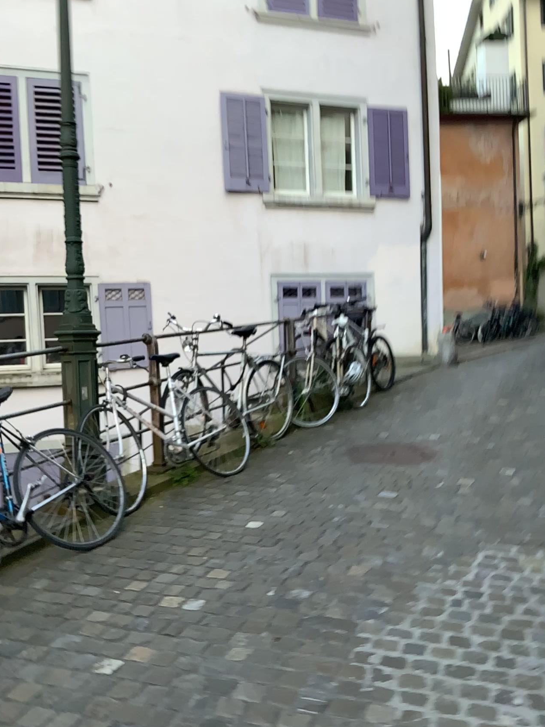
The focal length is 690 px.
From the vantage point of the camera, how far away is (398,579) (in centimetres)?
302

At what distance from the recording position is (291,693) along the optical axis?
2.22 metres

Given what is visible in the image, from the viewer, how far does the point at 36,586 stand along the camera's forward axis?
3.08 meters

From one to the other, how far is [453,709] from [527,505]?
2043 mm

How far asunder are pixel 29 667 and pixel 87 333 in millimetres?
2068

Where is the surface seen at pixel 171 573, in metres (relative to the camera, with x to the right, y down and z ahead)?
(-0.46, 0.95, 3.16)

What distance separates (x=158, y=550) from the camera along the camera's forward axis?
11.3 feet

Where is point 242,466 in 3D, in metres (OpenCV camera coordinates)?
(-0.21, 0.74, 4.97)

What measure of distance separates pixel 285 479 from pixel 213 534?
106cm

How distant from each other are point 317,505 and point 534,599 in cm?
150

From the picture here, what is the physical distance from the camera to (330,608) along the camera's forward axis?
109 inches

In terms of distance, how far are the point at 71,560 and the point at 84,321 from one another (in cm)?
140

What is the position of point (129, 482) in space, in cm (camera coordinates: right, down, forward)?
(-93, 77, 451)

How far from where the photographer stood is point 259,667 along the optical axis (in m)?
2.37

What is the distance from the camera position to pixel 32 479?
3404 millimetres

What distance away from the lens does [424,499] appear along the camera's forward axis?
13.4 feet

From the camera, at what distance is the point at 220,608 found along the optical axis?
9.20 ft
